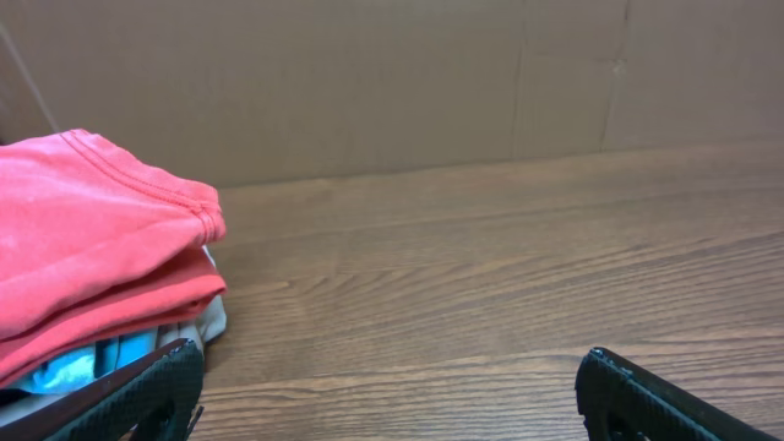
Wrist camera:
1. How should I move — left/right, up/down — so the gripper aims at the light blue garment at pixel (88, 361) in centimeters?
left 17 cm, then down 10 cm
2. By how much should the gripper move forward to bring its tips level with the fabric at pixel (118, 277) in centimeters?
12 cm
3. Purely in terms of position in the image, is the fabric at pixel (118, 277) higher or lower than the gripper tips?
higher
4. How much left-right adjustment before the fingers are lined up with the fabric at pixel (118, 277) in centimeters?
left 16 cm
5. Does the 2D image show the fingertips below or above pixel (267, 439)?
above
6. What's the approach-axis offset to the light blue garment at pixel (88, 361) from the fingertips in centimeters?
9 cm
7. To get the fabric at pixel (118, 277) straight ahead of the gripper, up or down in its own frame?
down
